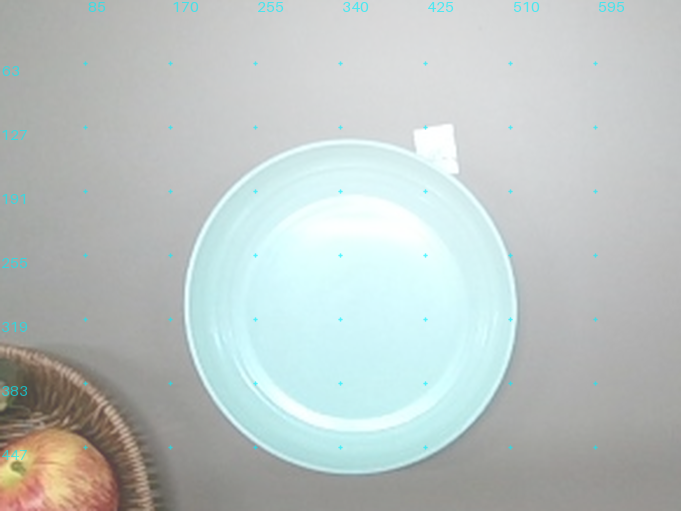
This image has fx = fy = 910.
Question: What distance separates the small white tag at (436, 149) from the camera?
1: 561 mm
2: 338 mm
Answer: 1

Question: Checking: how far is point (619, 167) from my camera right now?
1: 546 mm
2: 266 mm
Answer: 1

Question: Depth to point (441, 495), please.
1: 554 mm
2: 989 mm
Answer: 1

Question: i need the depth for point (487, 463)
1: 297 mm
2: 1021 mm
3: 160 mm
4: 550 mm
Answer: 4

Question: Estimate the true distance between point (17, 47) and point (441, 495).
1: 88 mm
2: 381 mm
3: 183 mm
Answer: 2

